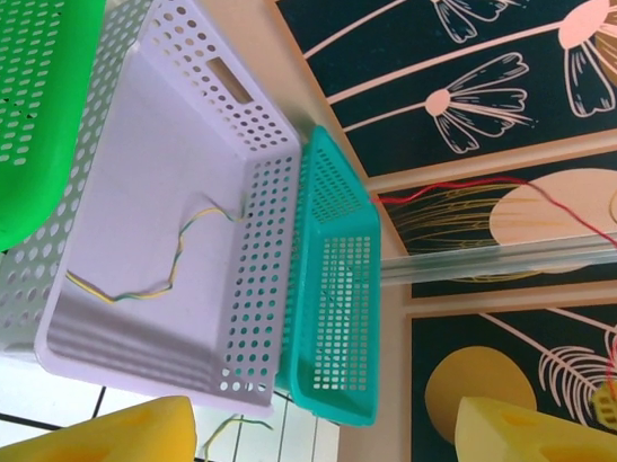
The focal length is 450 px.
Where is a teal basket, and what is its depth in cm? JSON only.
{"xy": [329, 354], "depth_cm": 68.1}
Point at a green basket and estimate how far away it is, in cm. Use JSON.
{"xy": [29, 33], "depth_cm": 26.7}
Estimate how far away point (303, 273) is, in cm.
47.8
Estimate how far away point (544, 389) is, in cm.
72.4
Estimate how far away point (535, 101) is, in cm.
55.6
